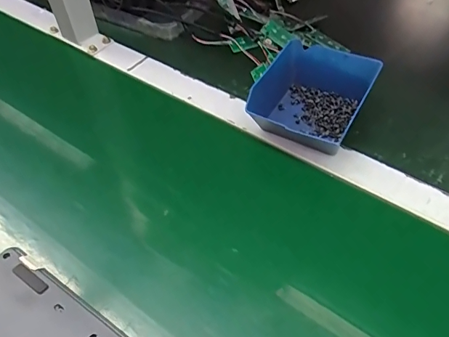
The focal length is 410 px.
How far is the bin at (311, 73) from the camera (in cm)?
44.0
